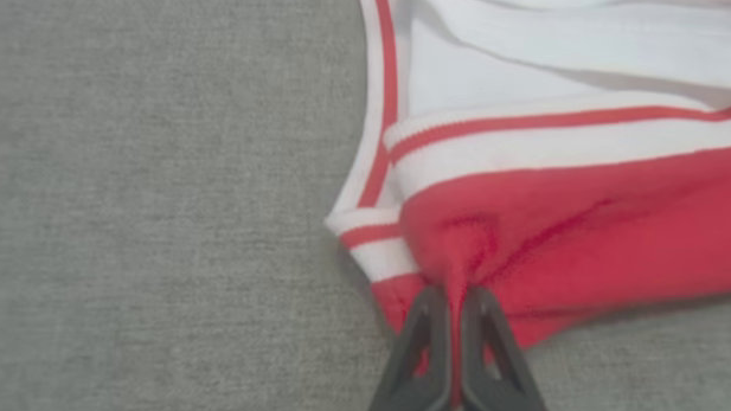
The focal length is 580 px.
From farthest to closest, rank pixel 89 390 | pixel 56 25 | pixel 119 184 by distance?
pixel 56 25 → pixel 119 184 → pixel 89 390

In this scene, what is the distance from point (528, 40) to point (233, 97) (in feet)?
0.24

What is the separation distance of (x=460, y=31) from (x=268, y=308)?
8.0 centimetres

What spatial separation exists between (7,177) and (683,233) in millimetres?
151

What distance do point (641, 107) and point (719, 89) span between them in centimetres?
2.2

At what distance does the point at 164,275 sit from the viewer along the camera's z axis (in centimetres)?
12.8

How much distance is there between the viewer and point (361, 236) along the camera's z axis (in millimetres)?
119

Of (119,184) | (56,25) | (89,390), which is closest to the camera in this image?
(89,390)

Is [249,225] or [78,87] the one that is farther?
[78,87]

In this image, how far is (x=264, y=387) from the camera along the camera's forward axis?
11.3 cm

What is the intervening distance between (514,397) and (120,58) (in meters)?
0.14

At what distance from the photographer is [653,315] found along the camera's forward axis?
0.12 m

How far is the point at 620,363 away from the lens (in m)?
0.11

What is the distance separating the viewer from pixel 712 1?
0.14 meters

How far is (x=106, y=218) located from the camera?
136mm

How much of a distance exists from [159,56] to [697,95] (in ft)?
0.45

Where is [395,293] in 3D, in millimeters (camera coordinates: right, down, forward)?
(6, 17, 112)

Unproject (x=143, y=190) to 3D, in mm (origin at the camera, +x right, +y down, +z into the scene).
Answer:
(-48, -3, 141)

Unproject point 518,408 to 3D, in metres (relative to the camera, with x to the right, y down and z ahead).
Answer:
(0.019, 0.026, 0.071)

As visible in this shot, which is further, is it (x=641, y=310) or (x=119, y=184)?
(x=119, y=184)

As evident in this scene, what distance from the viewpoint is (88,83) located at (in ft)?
0.53

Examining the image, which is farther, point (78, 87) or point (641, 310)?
point (78, 87)

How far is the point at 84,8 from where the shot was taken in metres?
0.18
